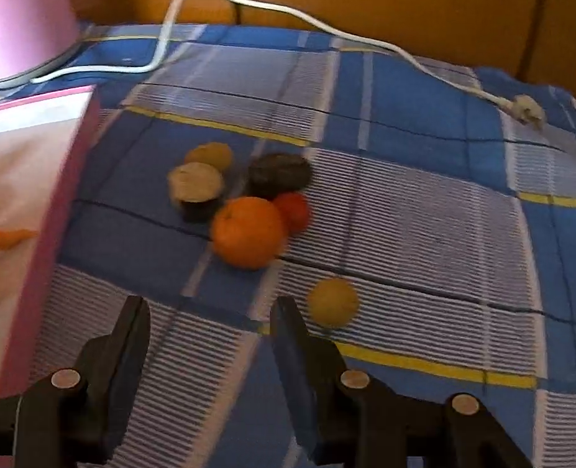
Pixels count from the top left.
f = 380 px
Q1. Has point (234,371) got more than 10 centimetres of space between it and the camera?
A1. yes

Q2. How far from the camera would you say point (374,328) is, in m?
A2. 0.196 metres

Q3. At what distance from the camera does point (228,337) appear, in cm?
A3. 18.6 centimetres

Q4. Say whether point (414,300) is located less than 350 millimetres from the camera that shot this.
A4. yes

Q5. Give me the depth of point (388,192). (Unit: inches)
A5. 10.3 inches

